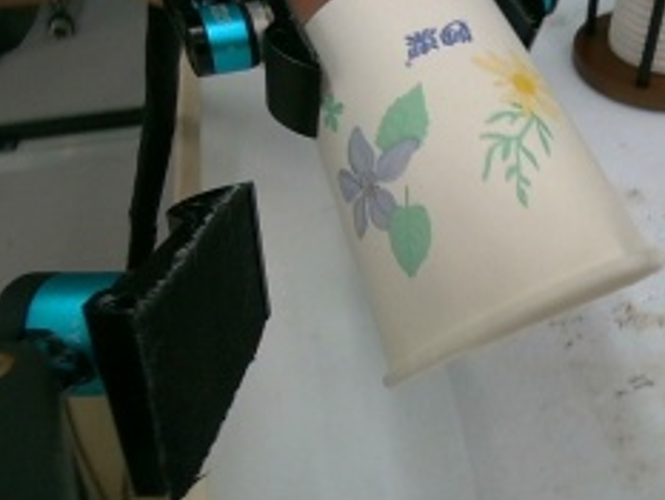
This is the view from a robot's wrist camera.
Operator: Between the point at (52, 78) and the point at (495, 307), how far is it (cm)?
Robot: 185.5 cm
Operator: Is the point at (495, 307) nearer to the camera than the point at (52, 78), or the other way round?
Robot: Should be the point at (495, 307).
Operator: Which is nearer in depth, the point at (575, 30) or the point at (595, 487)?
Robot: Should be the point at (595, 487).
Operator: How far is the point at (489, 490) located from the point at (440, 430) (cm)?
Robot: My estimate is 2.8 cm.
Operator: Is the point at (489, 490) less than 10 cm out from the lens?
Robot: Nope
Operator: Distance of the point at (440, 430) from the lens (cm)?
Robot: Looks like 22.2 cm.
Operator: What distance separates the point at (575, 30) from the point at (595, 487) (cm)?
Robot: Around 31.4 cm.
Operator: what depth is the point at (600, 470) at
Report lengths in cm.
Robot: About 20.2 cm.
